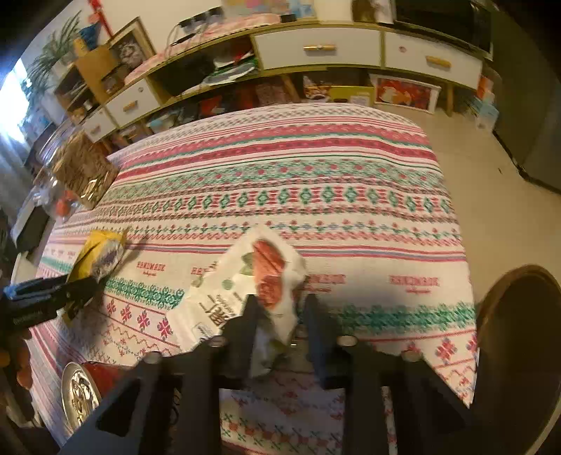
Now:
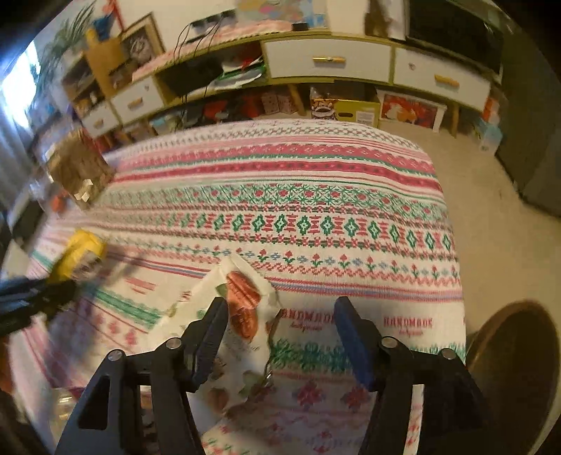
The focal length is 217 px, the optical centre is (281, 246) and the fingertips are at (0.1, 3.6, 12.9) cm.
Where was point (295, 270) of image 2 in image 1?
[300, 237]
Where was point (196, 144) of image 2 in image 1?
[196, 134]
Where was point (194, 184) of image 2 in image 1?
[198, 170]
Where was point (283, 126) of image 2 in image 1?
[280, 111]
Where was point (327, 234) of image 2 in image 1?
[329, 202]
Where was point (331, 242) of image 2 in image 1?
[333, 209]
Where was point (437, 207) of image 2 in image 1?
[433, 175]
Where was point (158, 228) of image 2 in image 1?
[166, 213]
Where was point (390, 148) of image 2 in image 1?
[383, 124]
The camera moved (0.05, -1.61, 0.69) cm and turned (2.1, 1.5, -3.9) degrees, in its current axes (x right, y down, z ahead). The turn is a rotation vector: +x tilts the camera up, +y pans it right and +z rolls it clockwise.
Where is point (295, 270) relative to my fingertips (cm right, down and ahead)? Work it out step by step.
Same point in image 1: (300, 237)
Lens distortion: small
Without the rotation = (300, 237) rotated by (-2.1, -1.5, 3.9) degrees = (295, 246)
Disparity in y = 246 − 270 = -24 px
Pixels from centre = 246 − 246 = 0 px
Depth = (focal length × move down − pixels from centre × move ahead) / disparity = (217 × (-1.61) − 0 × 0.69) / (-24) = (-349.37 − 0) / (-24) = -349.37 / (-24) = 14.6 cm
Right of the camera = (x − centre x) × depth / focal length = (295 − 281) × 14.6 / 217 = 0.9 cm
Down from the camera = (y − centre y) × depth / focal length = (270 − 246) × 14.6 / 217 = 1.6 cm
From the fingertips = (right, down, depth) − fingertips = (0.9, 1.6, 14.6) − (0.1, 3.6, 12.9) = (0.8, -2.0, 1.7) cm
Would the fingertips close on that exact spot? no
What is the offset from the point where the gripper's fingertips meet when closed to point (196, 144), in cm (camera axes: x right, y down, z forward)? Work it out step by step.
Same point in image 1: (196, 134)
Lens distortion: too large to triangulate
Depth ≈ 24.7 cm
Right of the camera ≈ -11.2 cm
Down from the camera ≈ -13.5 cm
From the fingertips = (right, down, depth) − fingertips = (-11.2, -13.5, 24.7) − (0.1, 3.6, 12.9) = (-11.3, -17.1, 11.8) cm
Would the fingertips close on that exact spot? no
